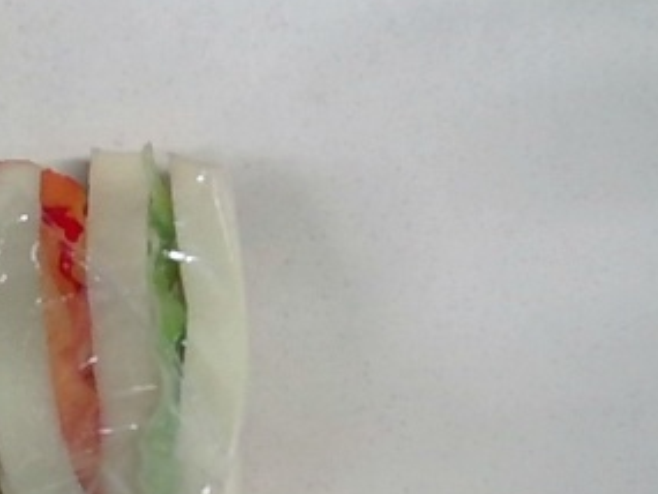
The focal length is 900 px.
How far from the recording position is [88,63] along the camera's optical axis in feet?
0.63

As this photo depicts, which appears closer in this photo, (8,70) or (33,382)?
(33,382)

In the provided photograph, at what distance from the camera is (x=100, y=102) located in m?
0.20

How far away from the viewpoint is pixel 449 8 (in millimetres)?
208

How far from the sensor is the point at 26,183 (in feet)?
0.55

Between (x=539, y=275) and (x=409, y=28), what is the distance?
0.07 m

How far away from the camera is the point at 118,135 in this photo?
0.645 feet

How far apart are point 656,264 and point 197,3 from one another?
0.415 feet

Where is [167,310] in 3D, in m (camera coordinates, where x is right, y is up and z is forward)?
(-0.029, -0.011, 0.157)

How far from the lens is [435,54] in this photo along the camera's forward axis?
0.21 meters

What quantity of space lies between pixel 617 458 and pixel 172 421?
0.449 ft

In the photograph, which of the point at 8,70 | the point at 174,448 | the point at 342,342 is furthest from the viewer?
the point at 342,342

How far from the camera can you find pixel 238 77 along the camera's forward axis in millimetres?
200

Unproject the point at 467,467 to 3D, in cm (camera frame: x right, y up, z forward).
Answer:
(3.4, -5.6, 22.6)

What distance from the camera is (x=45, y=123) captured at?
0.19 m

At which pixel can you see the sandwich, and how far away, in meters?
[107, 384], 0.143 meters

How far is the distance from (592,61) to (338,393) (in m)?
0.10

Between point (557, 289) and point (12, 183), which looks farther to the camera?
point (557, 289)
